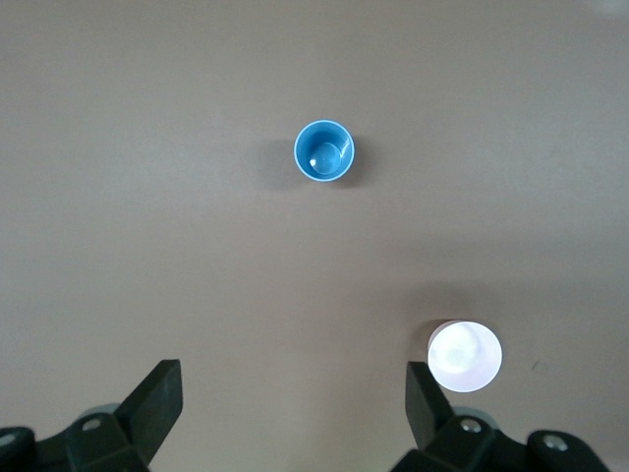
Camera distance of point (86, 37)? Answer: about 24.1 in
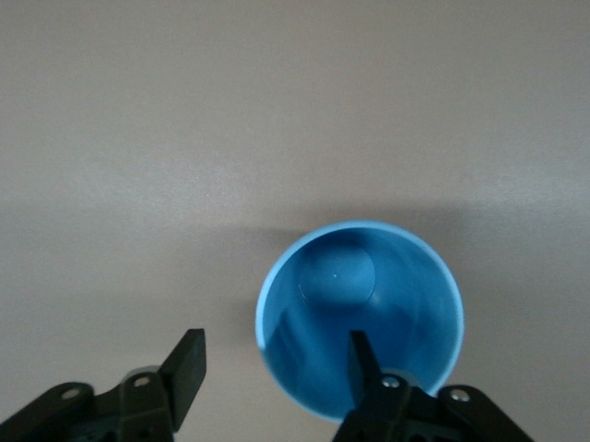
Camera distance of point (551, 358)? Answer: about 9.6 in
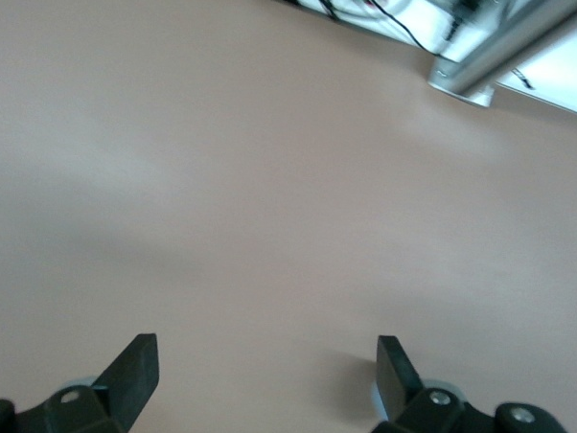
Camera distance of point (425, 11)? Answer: about 18.2 in
